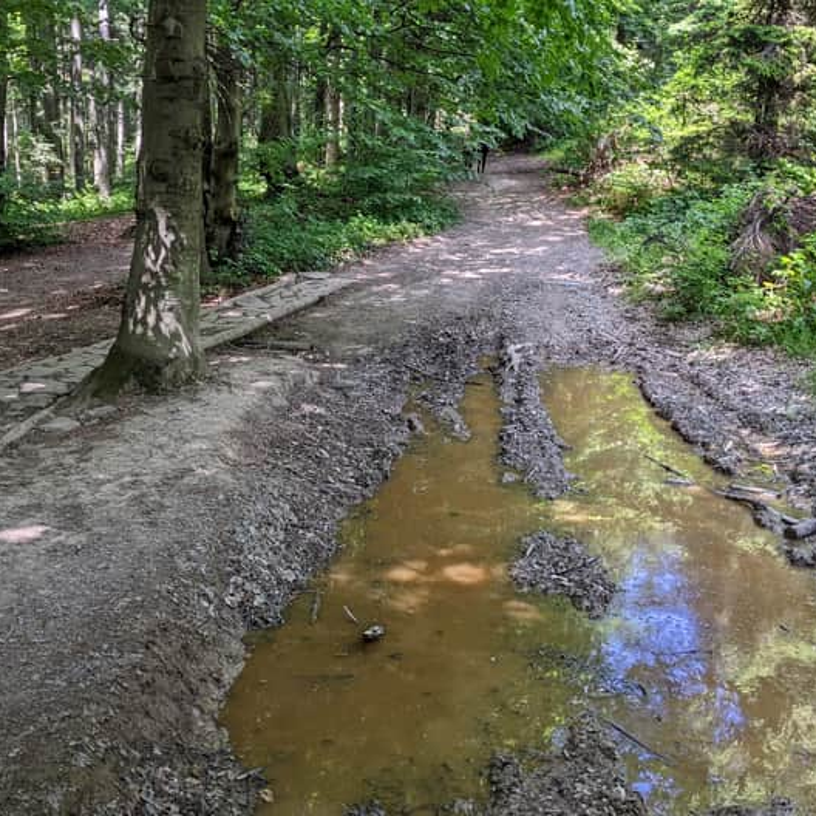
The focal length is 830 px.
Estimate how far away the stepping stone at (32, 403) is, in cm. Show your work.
Opposite edges: (10, 403), (57, 400)
Physical span ~ 38.8 cm
Apparent span = sqrt((57 - 10)**2 + (403 - 400)**2) = 47 px
Depth = focal length * physical span / apparent span = 830 * 38.8 / 47 = 685.2 cm
